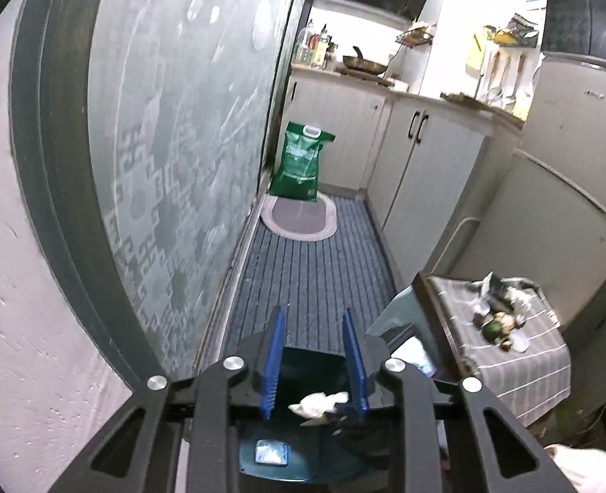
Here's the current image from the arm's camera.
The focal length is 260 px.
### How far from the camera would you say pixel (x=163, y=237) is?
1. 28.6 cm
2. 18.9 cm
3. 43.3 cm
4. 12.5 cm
1.

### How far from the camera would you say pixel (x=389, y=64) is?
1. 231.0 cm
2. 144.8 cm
2.

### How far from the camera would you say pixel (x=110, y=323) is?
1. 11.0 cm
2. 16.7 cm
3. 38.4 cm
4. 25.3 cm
2.

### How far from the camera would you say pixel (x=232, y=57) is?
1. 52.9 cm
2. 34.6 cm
2.

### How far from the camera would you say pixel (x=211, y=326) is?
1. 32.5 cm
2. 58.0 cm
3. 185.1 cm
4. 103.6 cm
2.

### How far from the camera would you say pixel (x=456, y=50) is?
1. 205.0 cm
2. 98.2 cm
2.

